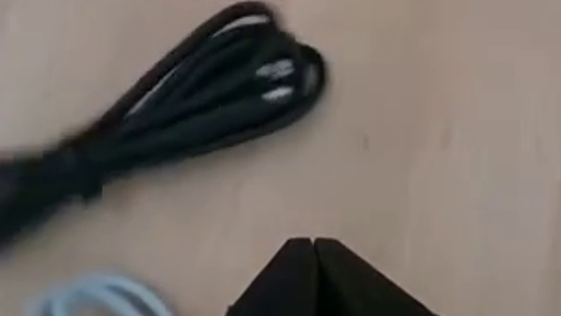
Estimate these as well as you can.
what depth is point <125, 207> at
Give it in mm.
196 mm, roughly.

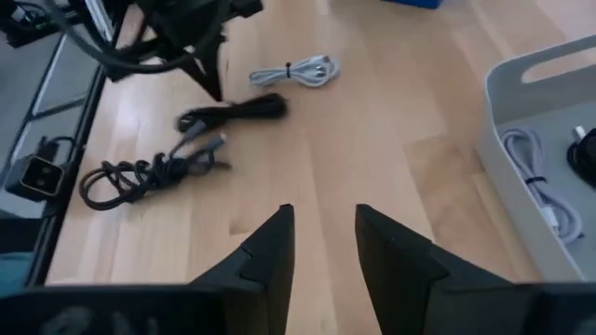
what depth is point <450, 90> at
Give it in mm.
310 mm, roughly.

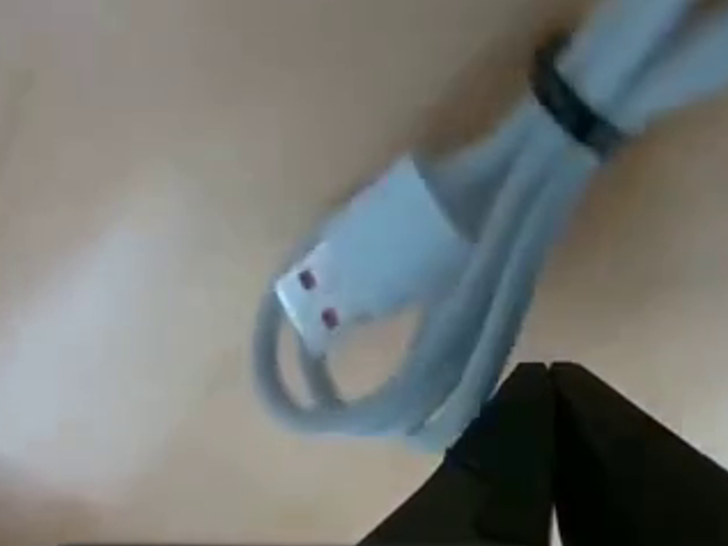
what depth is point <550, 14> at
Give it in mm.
104 mm, roughly.

